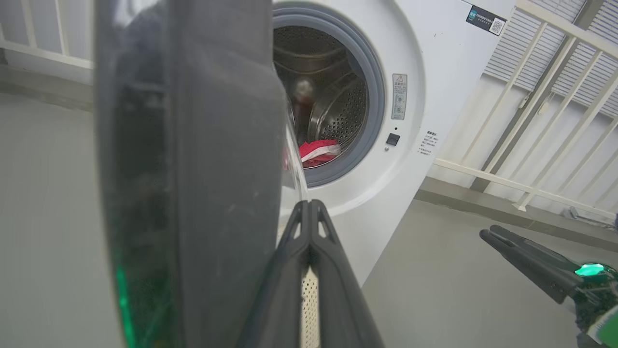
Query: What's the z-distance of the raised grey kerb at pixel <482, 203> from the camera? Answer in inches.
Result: 55.6in or so.
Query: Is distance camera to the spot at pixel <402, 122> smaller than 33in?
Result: yes
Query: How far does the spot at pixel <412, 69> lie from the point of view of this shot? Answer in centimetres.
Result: It's roughly 41.4cm from the lens.
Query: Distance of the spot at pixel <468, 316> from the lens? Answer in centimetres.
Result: Looks like 72.0cm.
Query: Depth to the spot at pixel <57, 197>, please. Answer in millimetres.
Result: 713mm or so.
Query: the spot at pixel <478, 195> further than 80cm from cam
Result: yes
